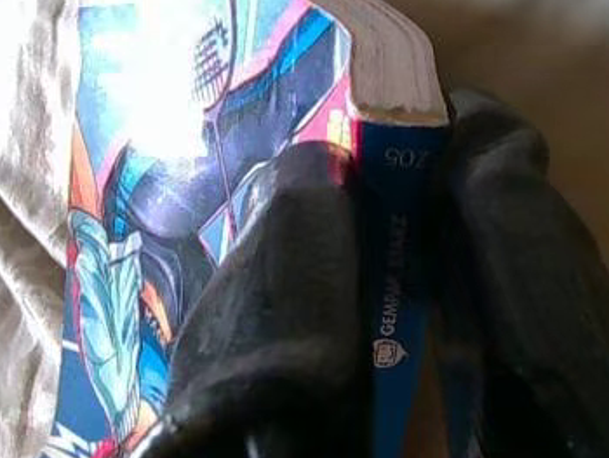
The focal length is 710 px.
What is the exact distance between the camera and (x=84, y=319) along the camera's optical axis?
0.784ft

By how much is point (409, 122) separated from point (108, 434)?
19.3cm

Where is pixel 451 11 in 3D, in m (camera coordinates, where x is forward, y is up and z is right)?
(0.108, 0.035, 0.023)

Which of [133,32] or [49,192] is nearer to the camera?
[133,32]

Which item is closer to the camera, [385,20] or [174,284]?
[385,20]

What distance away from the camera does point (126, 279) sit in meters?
0.207

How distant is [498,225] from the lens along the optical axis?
0.067 m

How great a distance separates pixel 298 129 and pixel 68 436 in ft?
0.625

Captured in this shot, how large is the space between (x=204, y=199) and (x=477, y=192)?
9.8 cm

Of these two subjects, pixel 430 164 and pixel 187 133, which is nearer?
pixel 430 164

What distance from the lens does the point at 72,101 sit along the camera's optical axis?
233 millimetres

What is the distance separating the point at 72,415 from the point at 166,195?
12.2 centimetres

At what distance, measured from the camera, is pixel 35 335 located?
0.268 metres

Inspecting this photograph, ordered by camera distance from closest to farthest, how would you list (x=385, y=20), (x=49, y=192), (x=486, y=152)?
(x=486, y=152) < (x=385, y=20) < (x=49, y=192)

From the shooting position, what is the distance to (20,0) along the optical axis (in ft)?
0.804

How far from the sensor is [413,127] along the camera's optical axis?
0.081 meters

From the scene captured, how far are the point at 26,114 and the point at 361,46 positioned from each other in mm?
177

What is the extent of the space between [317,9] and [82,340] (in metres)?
0.163

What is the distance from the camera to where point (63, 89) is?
0.230m

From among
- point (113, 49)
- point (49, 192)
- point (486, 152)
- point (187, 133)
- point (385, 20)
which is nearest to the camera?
point (486, 152)

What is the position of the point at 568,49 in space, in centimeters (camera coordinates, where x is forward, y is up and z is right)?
(9.5, 2.5, 3.7)

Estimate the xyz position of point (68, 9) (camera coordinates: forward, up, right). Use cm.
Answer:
(22.2, 6.7, -7.2)

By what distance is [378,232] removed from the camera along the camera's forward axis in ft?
0.273
